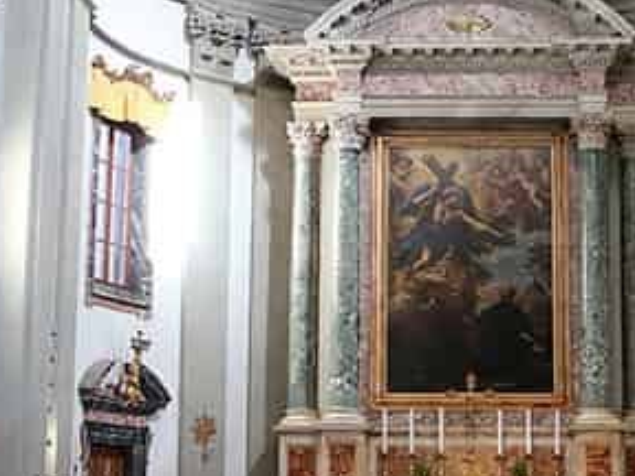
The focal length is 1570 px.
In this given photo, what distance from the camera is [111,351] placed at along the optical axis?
20.6m

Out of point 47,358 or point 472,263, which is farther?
point 472,263

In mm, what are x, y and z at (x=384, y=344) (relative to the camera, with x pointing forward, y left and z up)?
(22236, -955, -1511)

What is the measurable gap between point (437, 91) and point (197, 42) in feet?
11.5

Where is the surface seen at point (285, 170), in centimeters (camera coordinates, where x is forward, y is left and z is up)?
(2339, 46, 99)

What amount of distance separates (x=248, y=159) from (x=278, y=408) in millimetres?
3669

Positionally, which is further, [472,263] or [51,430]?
[472,263]

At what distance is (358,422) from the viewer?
853 inches

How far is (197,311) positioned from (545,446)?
5238 millimetres

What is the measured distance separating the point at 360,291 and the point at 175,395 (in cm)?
293

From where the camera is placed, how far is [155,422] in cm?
2140

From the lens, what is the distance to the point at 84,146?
1958 centimetres

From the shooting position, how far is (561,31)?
22302mm

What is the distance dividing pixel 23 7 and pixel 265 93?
5832 millimetres

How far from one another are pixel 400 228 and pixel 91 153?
4.58 meters

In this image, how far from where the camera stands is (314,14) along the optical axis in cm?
2399

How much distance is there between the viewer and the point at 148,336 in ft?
70.4

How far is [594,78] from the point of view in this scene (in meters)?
22.2

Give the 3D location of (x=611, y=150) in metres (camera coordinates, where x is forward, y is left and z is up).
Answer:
(22.41, -4.24, 1.26)

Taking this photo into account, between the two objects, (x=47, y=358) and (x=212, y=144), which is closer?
(x=47, y=358)

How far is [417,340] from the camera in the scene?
22286 millimetres
